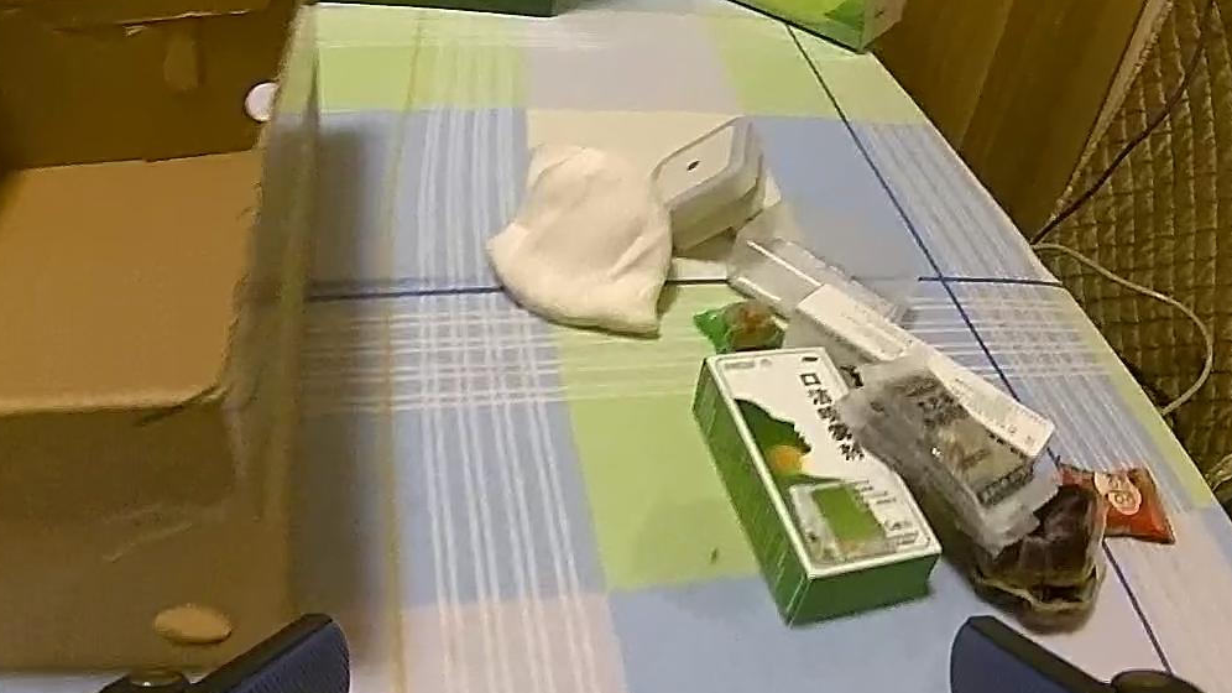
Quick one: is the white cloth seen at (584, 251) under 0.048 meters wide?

no

